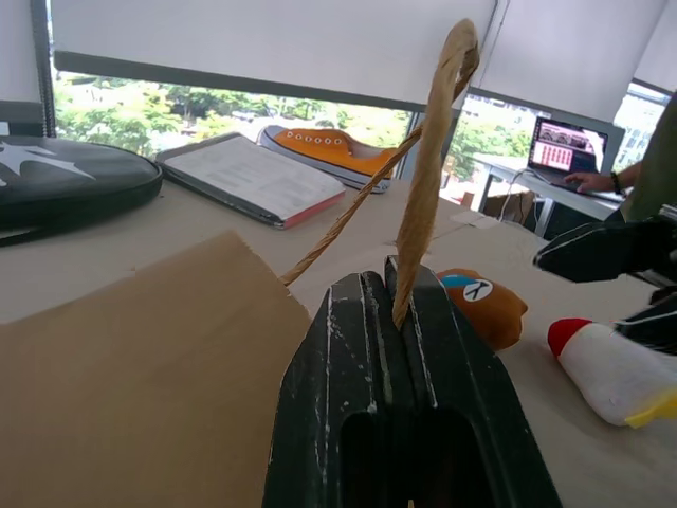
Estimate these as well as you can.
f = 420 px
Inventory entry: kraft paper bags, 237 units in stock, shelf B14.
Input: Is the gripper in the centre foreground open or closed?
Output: Closed, on the twisted cord
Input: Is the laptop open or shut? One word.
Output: Open
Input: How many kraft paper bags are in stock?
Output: 237 units
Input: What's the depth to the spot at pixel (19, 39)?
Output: about 57.6cm
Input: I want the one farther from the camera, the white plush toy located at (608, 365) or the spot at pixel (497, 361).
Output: the white plush toy located at (608, 365)
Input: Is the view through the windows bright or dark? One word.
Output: Bright
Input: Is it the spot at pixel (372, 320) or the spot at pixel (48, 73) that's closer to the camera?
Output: the spot at pixel (372, 320)
